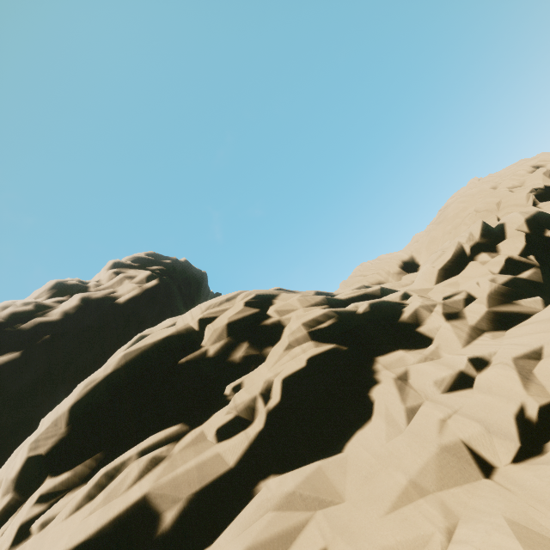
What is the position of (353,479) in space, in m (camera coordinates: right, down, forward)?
(2.15, 5.58, 7.52)

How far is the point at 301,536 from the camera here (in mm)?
6676

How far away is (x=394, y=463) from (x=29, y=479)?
12.6m

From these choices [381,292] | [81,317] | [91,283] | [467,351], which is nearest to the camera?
[467,351]

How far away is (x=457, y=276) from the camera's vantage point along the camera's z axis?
14.2 meters

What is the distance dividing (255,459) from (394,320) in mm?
7726

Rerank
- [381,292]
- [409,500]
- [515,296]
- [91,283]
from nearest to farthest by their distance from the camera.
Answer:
[409,500]
[515,296]
[381,292]
[91,283]

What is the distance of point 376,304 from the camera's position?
1248cm

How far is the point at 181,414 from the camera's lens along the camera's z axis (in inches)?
420

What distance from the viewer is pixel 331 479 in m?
7.73

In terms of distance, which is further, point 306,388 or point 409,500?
point 306,388

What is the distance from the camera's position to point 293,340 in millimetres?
11672

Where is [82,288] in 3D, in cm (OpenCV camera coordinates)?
(-2383, 165, 3397)

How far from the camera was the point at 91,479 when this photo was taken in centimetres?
874

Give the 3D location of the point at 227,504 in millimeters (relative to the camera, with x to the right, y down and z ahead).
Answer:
(-1385, 6678, 7988)

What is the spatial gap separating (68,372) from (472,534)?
28931 mm

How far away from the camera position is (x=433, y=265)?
15305 millimetres

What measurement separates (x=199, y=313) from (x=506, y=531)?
13.3 metres

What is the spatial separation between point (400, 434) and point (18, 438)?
2754 centimetres

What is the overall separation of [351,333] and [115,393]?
10076 mm

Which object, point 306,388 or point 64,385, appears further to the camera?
point 64,385

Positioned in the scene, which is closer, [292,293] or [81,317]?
[292,293]

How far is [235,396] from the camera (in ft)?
34.3
